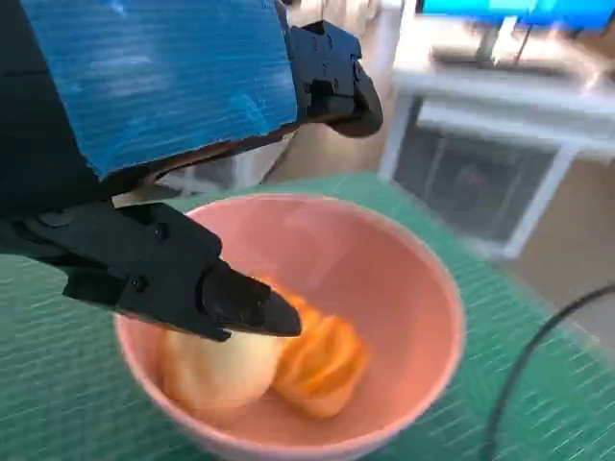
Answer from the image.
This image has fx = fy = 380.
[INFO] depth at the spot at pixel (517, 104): 917 mm
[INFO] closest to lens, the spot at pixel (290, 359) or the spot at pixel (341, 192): The spot at pixel (290, 359)
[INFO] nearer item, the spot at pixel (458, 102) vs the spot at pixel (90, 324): The spot at pixel (90, 324)
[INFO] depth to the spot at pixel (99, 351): 275 mm
